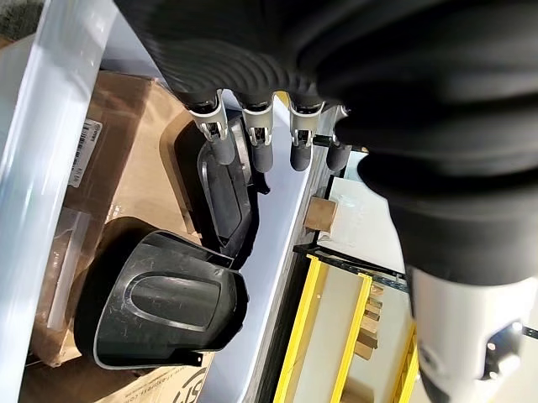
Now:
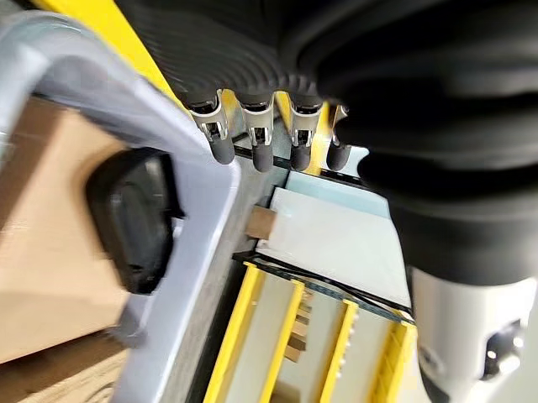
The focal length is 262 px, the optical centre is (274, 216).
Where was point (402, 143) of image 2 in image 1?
on the gripper
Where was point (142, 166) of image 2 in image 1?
hidden
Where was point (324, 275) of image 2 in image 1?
[393, 269]
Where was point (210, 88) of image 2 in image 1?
on the gripper
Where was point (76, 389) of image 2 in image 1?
[177, 373]
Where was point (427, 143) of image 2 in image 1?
on the gripper
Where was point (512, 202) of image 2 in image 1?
on the gripper
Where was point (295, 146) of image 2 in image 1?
on the gripper
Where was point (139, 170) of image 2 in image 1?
hidden
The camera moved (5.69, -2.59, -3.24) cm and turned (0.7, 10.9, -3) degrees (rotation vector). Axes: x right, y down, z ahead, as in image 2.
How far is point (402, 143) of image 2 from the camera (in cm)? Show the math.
In image 1: it moves with the camera, so can't triangulate
Depth ≈ 5.3 cm
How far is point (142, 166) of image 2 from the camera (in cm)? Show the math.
In image 1: hidden, so can't triangulate
Depth ≈ 33.1 cm
